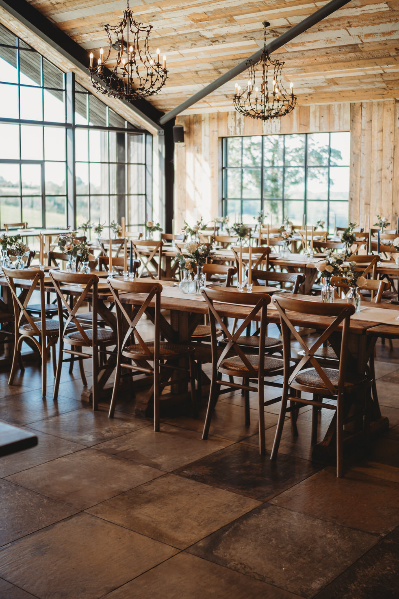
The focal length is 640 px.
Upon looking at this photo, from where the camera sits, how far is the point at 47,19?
10.7 m

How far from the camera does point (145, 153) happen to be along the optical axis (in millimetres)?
13464

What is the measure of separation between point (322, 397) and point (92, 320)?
78.1 inches

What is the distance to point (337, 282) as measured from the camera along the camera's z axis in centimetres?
426

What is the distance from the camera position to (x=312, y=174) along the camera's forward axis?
39.1 feet

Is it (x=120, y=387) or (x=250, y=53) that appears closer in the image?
(x=120, y=387)

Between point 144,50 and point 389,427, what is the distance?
8.58m

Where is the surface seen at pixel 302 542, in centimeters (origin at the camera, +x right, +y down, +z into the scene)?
(47, 110, 295)

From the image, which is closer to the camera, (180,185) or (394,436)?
(394,436)

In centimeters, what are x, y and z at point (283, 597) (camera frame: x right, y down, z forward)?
(33, 115, 254)

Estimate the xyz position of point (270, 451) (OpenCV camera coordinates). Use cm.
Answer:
(44, 95, 405)

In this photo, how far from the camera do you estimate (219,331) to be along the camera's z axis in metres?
6.19

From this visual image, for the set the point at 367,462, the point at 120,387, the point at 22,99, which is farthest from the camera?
the point at 22,99

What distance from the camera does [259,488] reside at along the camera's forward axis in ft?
11.5

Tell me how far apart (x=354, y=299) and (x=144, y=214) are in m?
9.67

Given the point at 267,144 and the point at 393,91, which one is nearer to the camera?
the point at 393,91

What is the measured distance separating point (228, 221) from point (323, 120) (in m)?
2.50

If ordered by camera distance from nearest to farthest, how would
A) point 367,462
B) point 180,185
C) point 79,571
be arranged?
point 79,571 → point 367,462 → point 180,185

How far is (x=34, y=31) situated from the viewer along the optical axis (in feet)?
34.7

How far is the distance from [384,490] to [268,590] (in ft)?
3.78

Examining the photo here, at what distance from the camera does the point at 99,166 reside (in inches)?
501

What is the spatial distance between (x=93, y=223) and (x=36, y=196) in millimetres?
1207

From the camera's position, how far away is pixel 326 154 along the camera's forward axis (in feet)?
38.5
